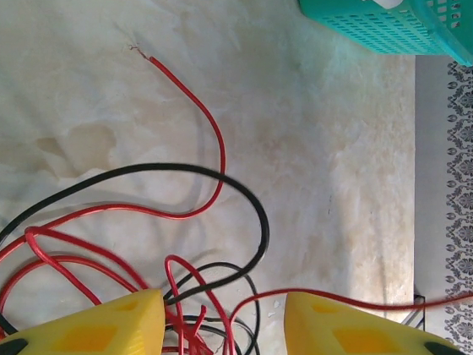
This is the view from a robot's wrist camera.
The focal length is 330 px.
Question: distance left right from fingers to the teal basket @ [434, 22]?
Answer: 15.9 cm right.

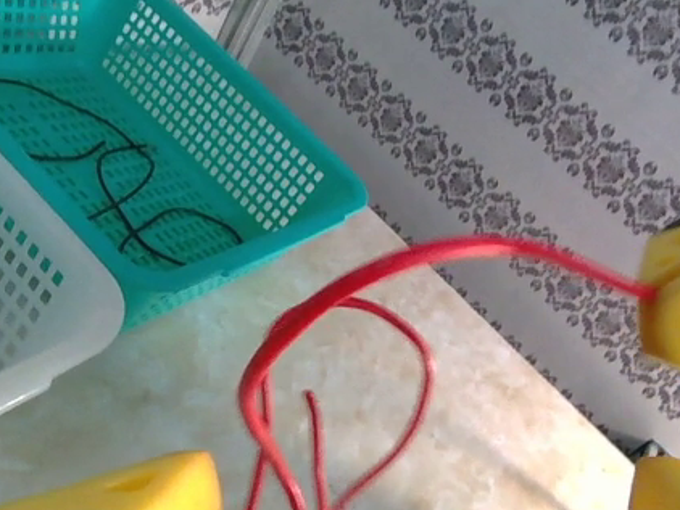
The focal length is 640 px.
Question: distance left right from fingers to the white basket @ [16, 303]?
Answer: 22.2 cm left.

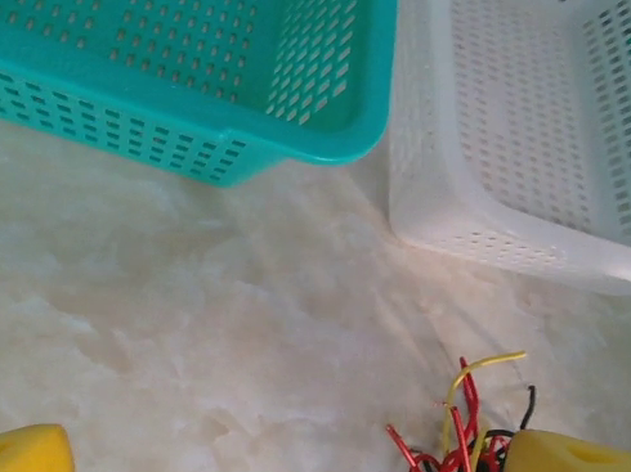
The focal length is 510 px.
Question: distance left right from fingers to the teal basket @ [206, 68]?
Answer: 5.1 cm left.

